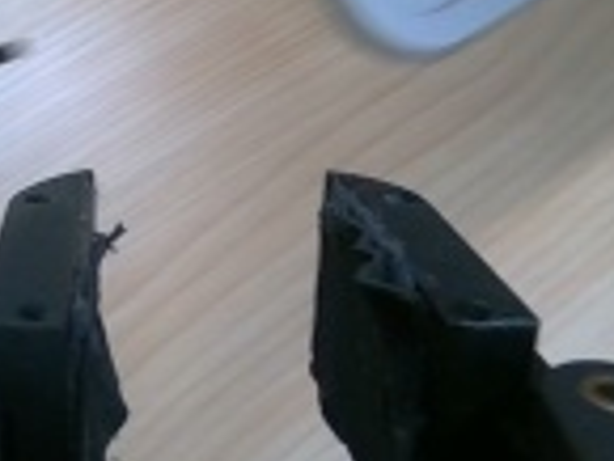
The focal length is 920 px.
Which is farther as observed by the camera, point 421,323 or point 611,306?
point 611,306

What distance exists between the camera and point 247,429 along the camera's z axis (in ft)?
0.759

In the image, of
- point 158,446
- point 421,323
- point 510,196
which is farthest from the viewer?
point 510,196

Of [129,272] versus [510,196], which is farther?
[510,196]

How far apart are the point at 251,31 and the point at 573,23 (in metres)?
0.094

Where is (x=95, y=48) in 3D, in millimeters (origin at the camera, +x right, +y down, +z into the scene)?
(-54, -47, 230)

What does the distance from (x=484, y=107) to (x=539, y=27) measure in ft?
0.098

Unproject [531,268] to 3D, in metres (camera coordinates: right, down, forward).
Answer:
(0.058, 0.010, 0.263)

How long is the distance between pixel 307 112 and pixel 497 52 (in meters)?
0.058

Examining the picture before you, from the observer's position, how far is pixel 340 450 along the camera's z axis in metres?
0.239

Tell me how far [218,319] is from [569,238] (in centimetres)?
10.1

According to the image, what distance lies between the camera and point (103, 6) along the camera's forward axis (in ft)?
0.763

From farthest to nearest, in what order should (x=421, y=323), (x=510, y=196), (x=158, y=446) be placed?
(x=510, y=196) → (x=158, y=446) → (x=421, y=323)

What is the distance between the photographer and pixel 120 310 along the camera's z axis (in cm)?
22.4

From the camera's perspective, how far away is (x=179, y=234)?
0.232 metres

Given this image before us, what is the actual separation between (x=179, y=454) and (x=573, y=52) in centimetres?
15.6

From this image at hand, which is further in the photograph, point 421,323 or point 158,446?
point 158,446

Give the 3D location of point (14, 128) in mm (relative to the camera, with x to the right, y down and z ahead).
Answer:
(-73, -26, 221)

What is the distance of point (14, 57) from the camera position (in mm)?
223

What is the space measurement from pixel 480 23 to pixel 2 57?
0.410ft

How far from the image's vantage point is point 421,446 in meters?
0.081

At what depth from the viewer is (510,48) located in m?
0.270

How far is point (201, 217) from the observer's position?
0.234m
